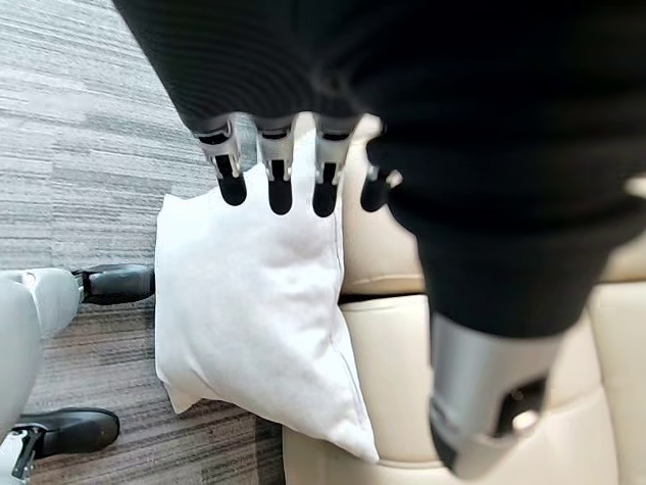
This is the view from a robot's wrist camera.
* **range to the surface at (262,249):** 34.6 centimeters
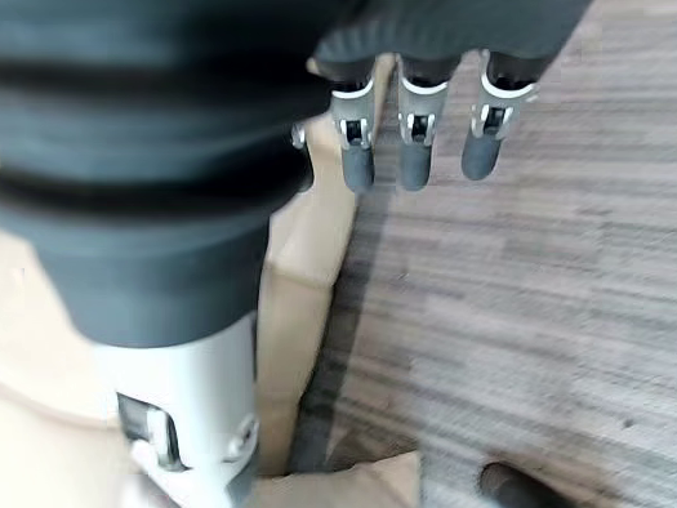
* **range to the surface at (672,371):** 49.7 centimeters
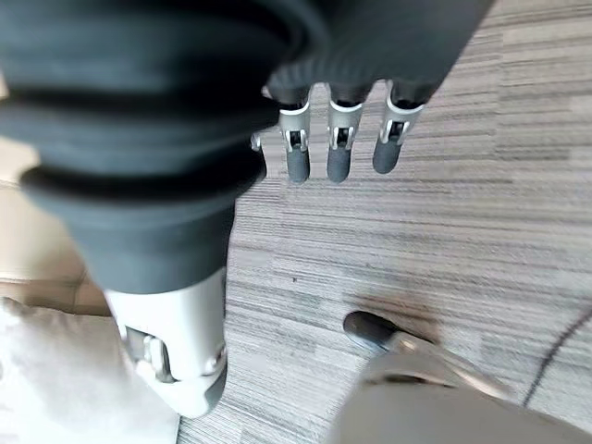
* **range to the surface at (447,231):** 53.8 centimeters
